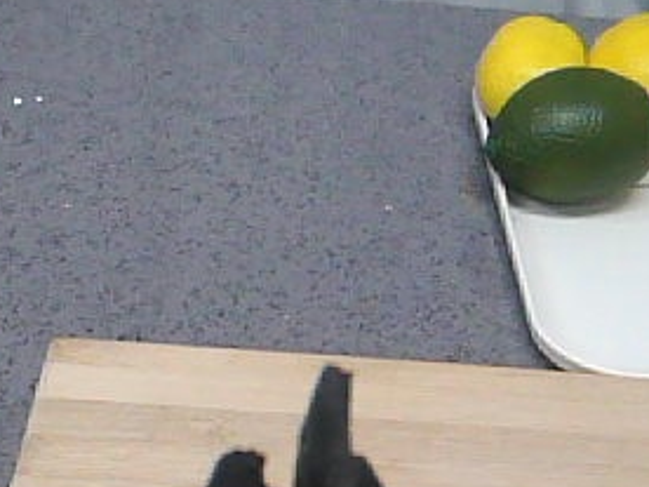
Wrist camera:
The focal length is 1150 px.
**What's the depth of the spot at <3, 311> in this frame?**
I'd estimate 19 in.

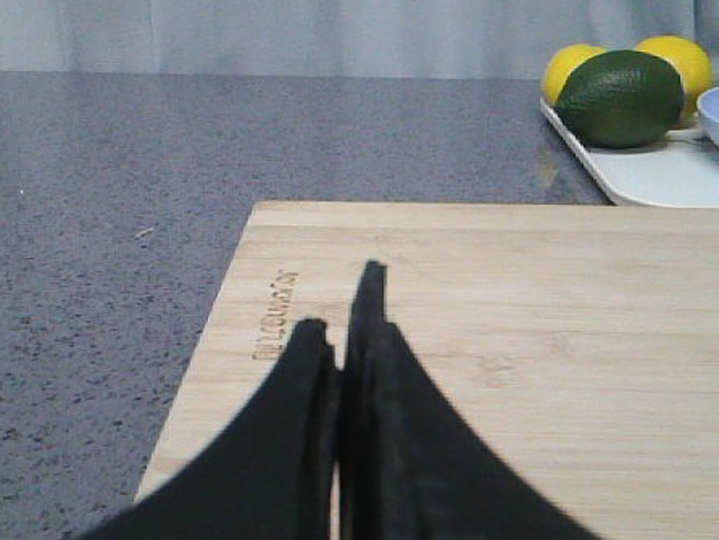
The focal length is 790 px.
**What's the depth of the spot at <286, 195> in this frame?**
I'd estimate 18 in.

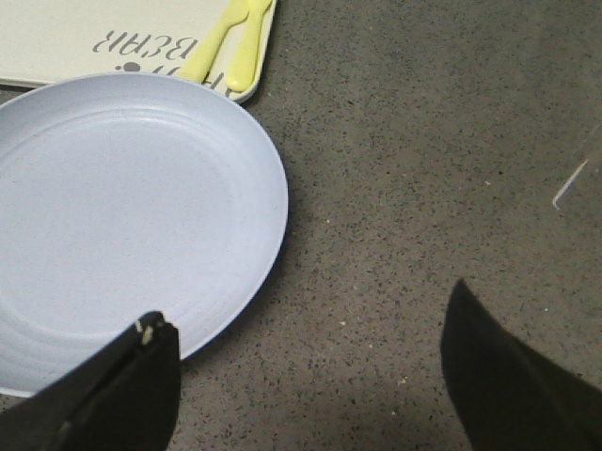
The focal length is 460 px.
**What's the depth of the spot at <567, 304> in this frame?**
I'd estimate 11 in.

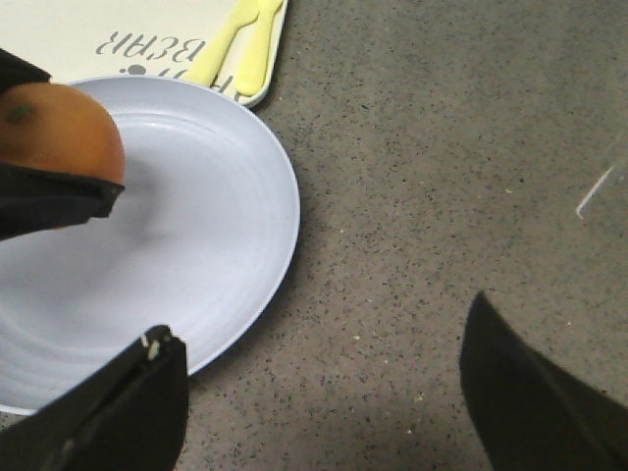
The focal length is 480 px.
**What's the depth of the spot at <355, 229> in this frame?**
I'd estimate 12 in.

